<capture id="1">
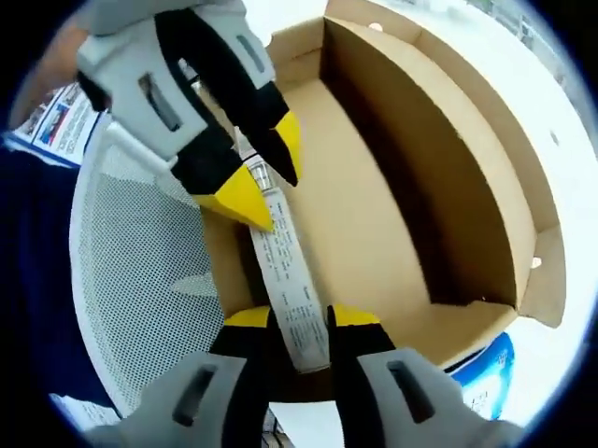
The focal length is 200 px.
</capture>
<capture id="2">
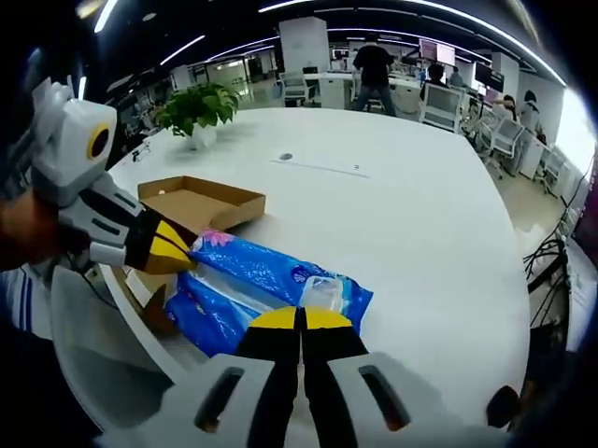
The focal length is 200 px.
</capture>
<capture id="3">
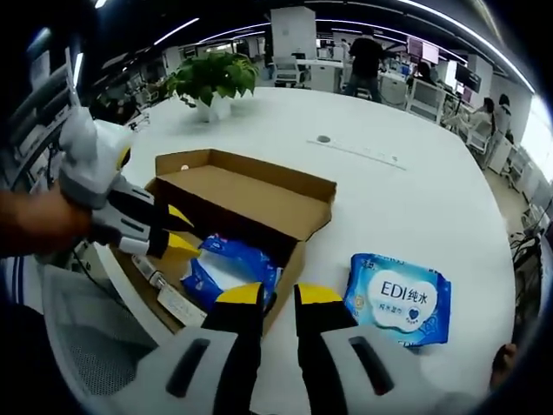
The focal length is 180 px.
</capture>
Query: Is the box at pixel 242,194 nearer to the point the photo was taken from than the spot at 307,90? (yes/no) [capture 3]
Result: Yes
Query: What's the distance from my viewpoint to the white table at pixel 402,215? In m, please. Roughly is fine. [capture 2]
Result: 0.36 metres
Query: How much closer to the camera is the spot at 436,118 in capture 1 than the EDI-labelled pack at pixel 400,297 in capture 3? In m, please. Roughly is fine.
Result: 0.09 metres
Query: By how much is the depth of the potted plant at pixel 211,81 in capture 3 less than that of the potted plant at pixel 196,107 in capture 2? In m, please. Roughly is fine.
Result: 0.09 metres
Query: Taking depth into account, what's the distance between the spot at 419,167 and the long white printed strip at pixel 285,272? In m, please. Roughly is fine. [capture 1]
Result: 0.13 metres
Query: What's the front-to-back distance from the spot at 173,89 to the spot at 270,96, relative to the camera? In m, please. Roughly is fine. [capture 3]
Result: 0.34 metres
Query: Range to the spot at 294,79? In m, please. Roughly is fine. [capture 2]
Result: 2.73 metres
